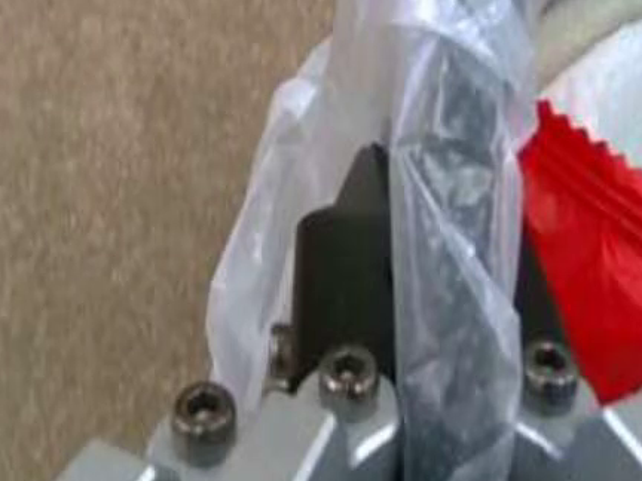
(1) Quick one: point [14, 416] or point [36, 43], which is farther out from the camera?
Solution: Point [36, 43]
(2) Which is farther away in this picture, point [113, 264] or point [491, 377]?
Solution: Point [113, 264]
(3) How far is point [324, 256] from me, looking through this camera?
Solution: 11.5 cm
